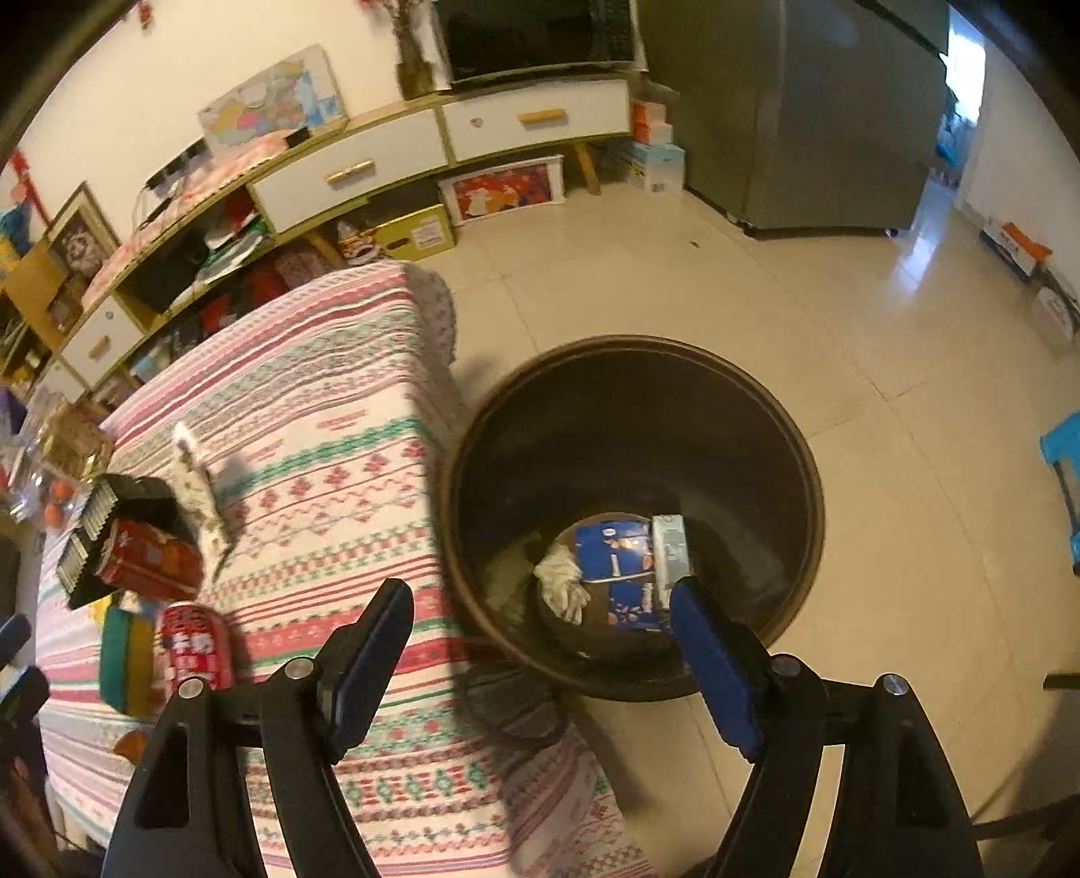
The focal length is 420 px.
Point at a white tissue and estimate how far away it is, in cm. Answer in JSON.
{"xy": [564, 592], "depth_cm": 46.6}
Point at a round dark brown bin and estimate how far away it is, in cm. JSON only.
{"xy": [639, 425], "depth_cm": 37.9}
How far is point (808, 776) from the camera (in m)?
0.043
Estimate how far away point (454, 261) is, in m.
0.898
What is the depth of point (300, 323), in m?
0.338
